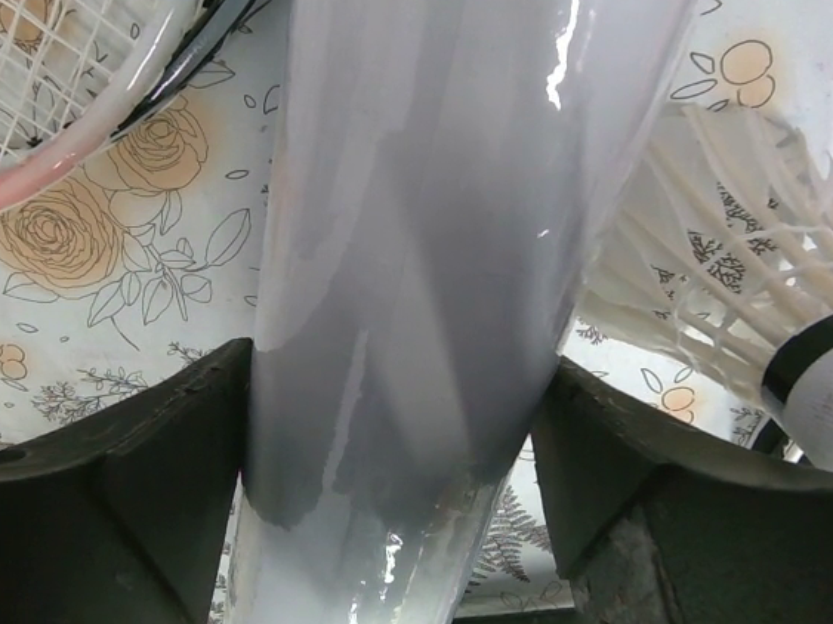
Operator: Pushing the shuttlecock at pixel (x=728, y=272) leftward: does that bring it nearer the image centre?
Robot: yes
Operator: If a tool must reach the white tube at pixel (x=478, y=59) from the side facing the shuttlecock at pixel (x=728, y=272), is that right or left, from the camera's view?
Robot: right
